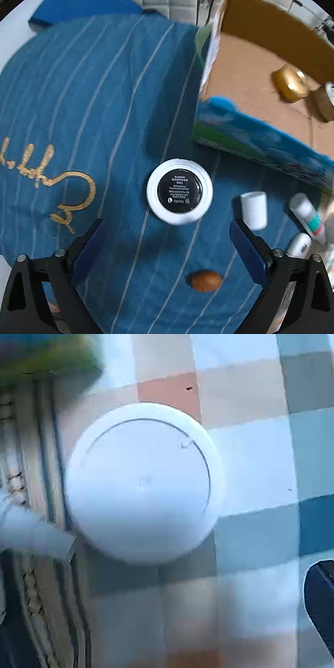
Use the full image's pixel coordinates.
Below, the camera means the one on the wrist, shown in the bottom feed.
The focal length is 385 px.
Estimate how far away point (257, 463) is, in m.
0.18
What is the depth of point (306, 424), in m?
0.18
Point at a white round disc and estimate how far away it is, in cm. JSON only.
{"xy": [143, 481], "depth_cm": 18.4}
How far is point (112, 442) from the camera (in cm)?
18.5
